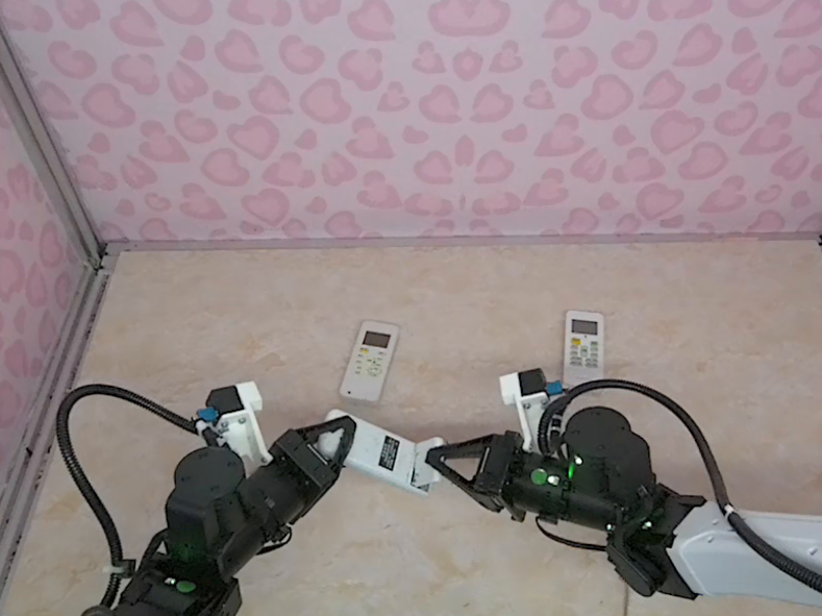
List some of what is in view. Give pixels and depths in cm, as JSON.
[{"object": "white remote control", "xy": [371, 359], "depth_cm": 106.8}]
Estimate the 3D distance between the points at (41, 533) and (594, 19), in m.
0.93
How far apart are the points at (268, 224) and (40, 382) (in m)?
0.40
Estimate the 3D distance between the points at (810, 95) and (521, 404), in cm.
64.8
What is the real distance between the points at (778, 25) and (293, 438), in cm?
80.0
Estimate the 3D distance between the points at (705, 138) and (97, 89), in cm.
84.9
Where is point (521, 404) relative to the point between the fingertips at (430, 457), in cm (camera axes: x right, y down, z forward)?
9.2, -5.7, -2.1
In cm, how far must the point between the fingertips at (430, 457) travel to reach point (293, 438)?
15.5
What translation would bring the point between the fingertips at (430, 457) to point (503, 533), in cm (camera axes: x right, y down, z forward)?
8.8, 11.2, 11.6
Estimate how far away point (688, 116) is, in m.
1.10
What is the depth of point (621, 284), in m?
1.19
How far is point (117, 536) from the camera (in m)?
0.69
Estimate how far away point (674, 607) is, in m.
0.88
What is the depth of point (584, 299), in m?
1.17
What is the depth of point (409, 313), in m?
1.14
